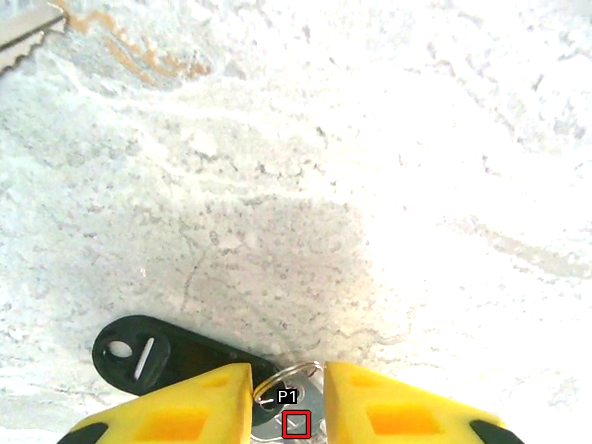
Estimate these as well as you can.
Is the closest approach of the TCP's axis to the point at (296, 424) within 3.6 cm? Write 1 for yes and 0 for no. 1
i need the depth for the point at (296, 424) ~10.6 cm
